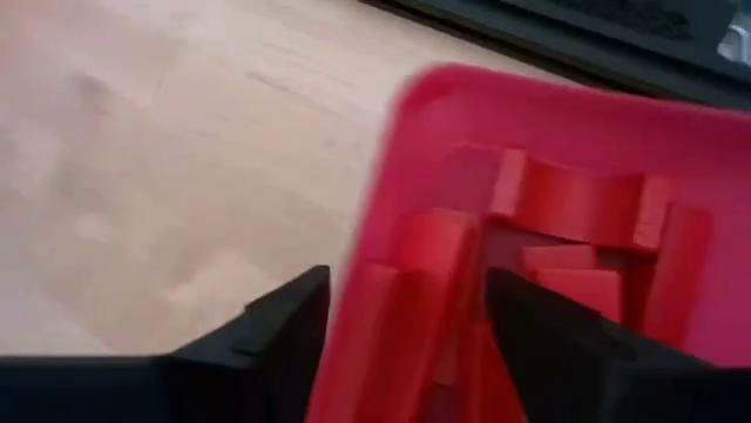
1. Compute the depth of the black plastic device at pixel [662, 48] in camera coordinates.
15.4 cm
